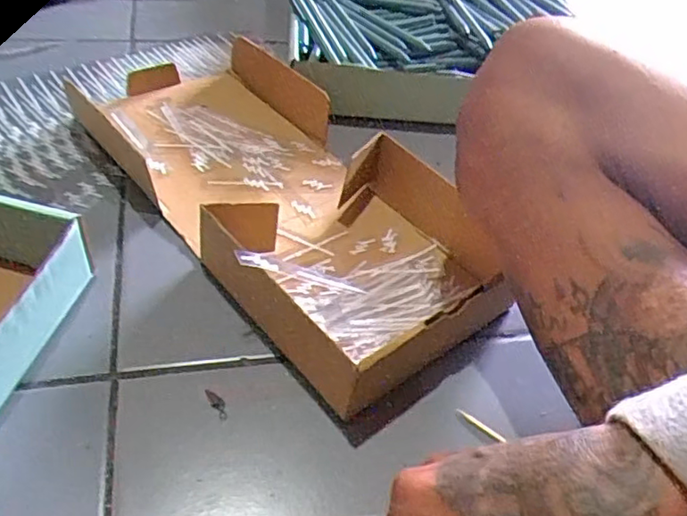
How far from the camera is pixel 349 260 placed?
1.482 feet

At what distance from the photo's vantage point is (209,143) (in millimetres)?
518

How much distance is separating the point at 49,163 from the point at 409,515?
0.399 metres

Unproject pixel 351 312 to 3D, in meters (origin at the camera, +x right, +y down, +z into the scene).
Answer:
(0.006, 0.036, 0.414)

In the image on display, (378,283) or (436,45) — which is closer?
(378,283)

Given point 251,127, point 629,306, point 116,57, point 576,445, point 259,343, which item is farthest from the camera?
point 116,57

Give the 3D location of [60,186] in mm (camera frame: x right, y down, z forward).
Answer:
(-210, -53, 470)

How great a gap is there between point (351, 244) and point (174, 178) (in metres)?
0.145

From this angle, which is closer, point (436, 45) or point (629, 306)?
point (629, 306)

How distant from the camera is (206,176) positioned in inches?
19.42

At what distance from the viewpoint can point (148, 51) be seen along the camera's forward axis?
0.618 metres

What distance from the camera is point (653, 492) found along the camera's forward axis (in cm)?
18.7

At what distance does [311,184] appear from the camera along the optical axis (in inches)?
19.80

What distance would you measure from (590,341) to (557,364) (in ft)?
0.071

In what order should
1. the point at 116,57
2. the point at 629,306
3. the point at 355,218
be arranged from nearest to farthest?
the point at 629,306, the point at 355,218, the point at 116,57

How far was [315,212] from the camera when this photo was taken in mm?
481

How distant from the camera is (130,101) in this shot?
1.776 ft

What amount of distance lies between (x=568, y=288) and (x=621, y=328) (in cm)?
3.3

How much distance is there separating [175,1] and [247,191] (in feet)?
1.104

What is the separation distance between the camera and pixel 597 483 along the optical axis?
7.68 inches

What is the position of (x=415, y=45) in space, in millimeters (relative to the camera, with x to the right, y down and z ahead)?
(71, -209, 624)

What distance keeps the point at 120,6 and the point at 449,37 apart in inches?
13.46

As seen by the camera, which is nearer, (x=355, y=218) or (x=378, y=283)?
(x=378, y=283)
